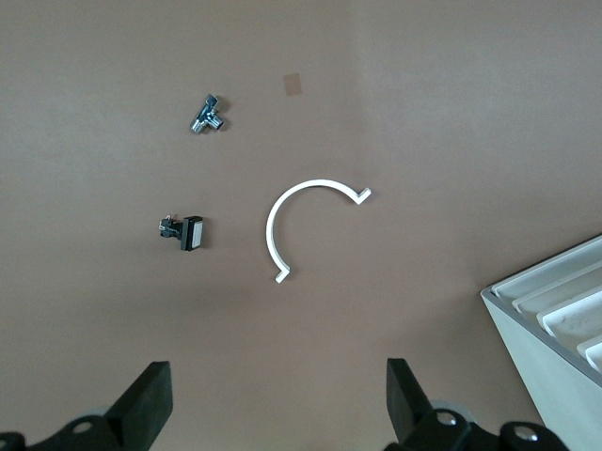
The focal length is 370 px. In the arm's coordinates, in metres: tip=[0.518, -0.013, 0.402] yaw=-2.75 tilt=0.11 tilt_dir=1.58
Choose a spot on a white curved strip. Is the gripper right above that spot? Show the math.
White curved strip: at (358, 197)
Spot straight below the gripper: (308, 219)
Offset right in the picture ≈ 0.076 m
Offset up in the picture ≈ 0.034 m
Picture right, in the arm's axes = (cos(yaw), sin(yaw)) = (cos(-2.75), sin(-2.75)) = (-0.924, -0.382)
Picture up, in the arm's axes = (-sin(yaw), cos(yaw)) = (0.382, -0.924)
Move = offset right × picture right + offset up × picture up = 0.076 × (-0.924, -0.382) + 0.034 × (0.382, -0.924) = (-0.057, -0.060) m
New position = tip + move = (0.518, -0.013) + (-0.057, -0.060) = (0.461, -0.073) m
Length of the move = √((-0.057)² + (-0.060)²) = 0.083 m
Lined up (within 0.02 m)? 0.083 ≥ 0.02, so no
